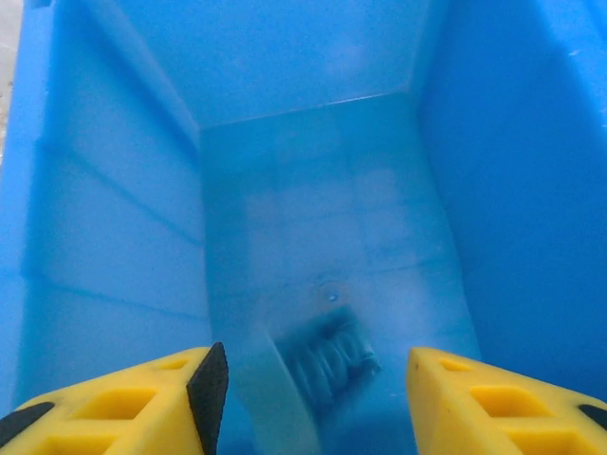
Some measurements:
less depth (pixel x=222, y=278 vs pixel x=564, y=17) ... pixel x=564, y=17
camera depth of the smeared light blue brick at pixel x=327, y=358 ... 0.17 m
nearer to lens (pixel x=365, y=212 / pixel x=486, y=50) ... pixel x=486, y=50
lens-to-pixel x=161, y=52 distance ... 0.16 m
depth reading for pixel x=122, y=273 ... 0.12 m
spatial distance pixel x=564, y=17 to pixel x=161, y=52 ... 0.15 m
spatial distance pixel x=524, y=197 to the smeared light blue brick at pixel x=327, y=358 ... 0.11 m
